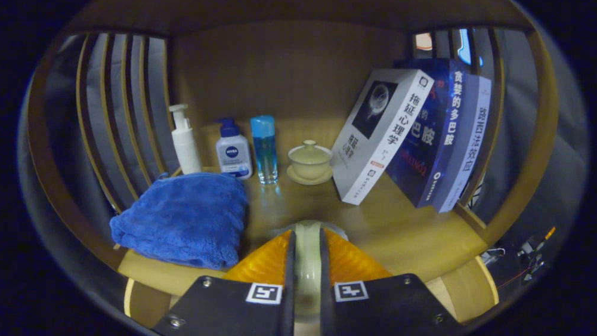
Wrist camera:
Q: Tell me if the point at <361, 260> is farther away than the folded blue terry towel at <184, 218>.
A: No.
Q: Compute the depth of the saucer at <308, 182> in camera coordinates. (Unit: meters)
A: Approx. 0.346 m.
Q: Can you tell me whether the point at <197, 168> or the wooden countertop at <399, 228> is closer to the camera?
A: The wooden countertop at <399, 228>.
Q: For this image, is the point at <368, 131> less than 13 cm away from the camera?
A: No.
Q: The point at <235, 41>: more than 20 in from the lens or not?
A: No.
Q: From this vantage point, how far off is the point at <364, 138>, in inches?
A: Approx. 11.6 in.
